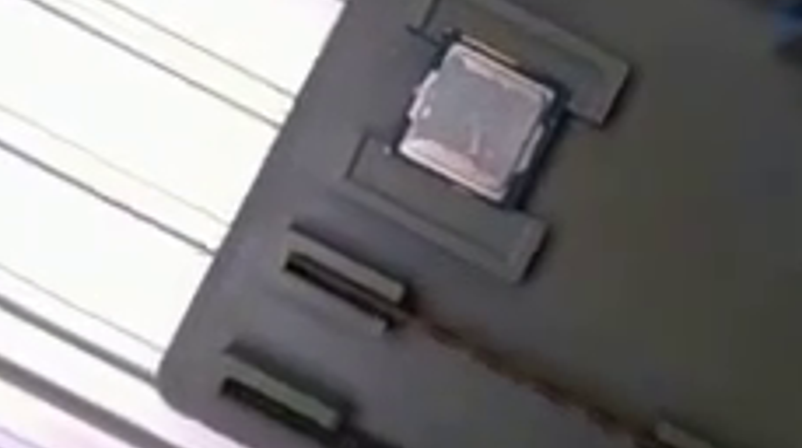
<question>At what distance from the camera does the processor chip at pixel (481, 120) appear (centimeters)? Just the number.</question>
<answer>36.0</answer>
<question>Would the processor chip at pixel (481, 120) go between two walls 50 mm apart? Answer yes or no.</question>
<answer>Yes</answer>
